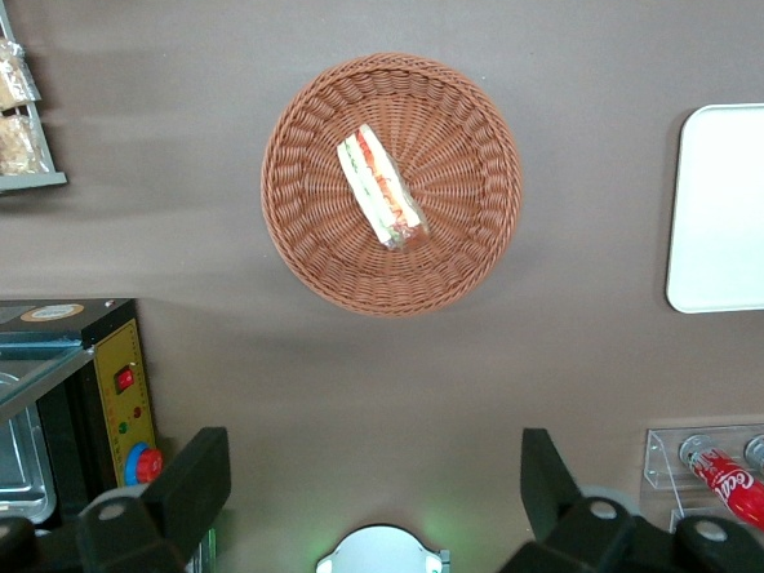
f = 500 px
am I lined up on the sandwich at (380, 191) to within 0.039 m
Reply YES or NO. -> NO.
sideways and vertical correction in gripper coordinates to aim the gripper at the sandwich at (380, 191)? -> Left 0.023 m; up 0.079 m.
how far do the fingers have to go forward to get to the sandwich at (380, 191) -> About 0.372 m.
